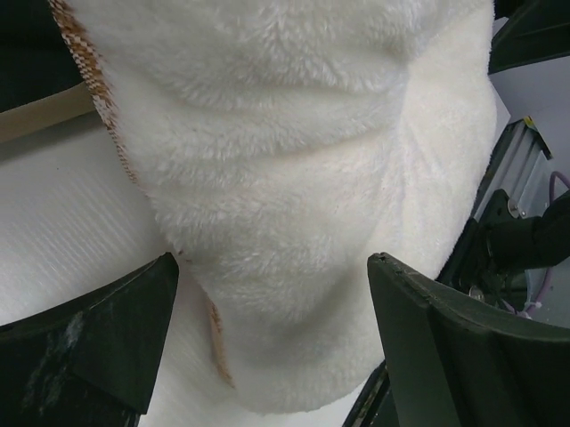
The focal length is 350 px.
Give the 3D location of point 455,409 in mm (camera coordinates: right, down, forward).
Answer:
(36, 41, 73)

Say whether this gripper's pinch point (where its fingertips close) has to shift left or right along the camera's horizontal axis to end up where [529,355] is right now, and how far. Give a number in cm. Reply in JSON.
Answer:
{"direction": "right", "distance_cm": 4.1}

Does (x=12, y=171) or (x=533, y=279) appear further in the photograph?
(x=533, y=279)

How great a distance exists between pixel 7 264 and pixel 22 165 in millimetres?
59

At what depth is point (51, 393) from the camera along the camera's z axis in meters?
0.070

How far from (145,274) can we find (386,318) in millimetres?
85

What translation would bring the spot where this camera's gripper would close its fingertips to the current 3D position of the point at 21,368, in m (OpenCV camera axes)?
(-0.042, 0.009, -0.086)

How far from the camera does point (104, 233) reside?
219 mm

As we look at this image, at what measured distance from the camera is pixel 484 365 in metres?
0.062

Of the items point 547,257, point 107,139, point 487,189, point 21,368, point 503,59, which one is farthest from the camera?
point 487,189

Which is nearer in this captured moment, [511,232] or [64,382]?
[64,382]

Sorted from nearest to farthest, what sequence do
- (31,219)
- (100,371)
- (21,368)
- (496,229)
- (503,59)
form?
(21,368) < (100,371) < (31,219) < (503,59) < (496,229)

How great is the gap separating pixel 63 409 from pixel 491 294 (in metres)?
0.472

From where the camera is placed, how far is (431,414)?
0.282 feet

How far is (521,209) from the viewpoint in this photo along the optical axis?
0.535m

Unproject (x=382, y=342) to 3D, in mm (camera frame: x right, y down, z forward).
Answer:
(36, 46, 130)

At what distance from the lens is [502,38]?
26.9 centimetres

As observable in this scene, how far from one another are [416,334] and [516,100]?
0.678 meters

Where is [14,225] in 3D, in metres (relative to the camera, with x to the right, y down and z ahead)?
(-0.154, 0.004, 0.195)

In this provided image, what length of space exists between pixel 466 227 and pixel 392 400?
9.50 inches

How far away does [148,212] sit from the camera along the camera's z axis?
0.237 m

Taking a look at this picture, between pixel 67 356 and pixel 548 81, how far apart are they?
2.400ft

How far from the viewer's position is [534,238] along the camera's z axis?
0.391 metres

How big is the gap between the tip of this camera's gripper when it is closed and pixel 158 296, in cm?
4.7

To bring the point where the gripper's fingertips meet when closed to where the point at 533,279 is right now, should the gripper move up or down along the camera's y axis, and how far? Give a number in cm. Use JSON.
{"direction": "down", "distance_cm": 7.2}

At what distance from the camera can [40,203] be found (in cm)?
20.4

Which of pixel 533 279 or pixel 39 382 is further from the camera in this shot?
pixel 533 279
